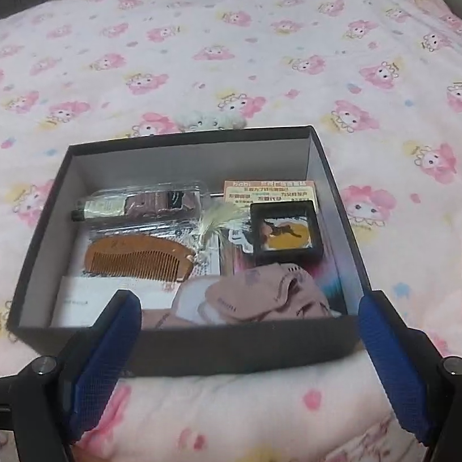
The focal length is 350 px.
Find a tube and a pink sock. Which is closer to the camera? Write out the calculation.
Tube: at (100, 206), depth ≈ 36.9 cm
Pink sock: at (253, 300), depth ≈ 29.0 cm
Comparison: 29.0 < 36.9
Answer: pink sock
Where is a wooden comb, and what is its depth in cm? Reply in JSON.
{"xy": [139, 258], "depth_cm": 34.4}
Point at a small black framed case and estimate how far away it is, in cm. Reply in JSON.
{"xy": [285, 236], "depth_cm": 36.2}
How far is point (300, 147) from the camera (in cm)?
40.8
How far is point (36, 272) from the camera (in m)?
0.280
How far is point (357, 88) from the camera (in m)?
0.604
